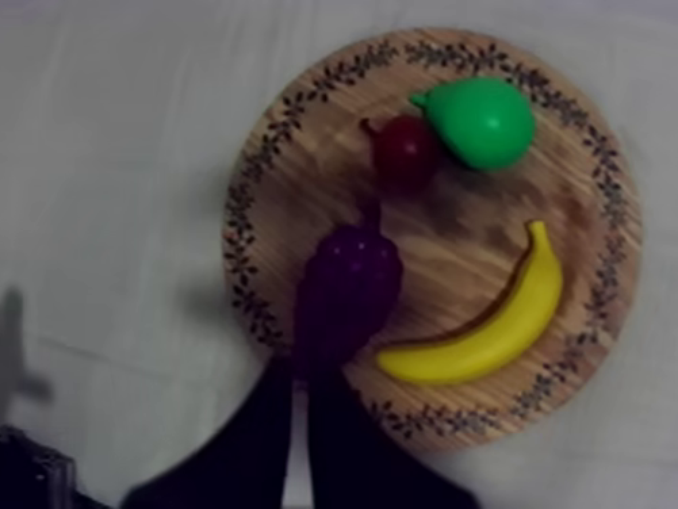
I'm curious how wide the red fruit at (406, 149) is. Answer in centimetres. 5 cm
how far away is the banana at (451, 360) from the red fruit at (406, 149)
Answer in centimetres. 14 cm
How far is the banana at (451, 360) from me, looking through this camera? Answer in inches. 13 in
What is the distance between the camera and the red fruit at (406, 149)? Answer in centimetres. 33 cm
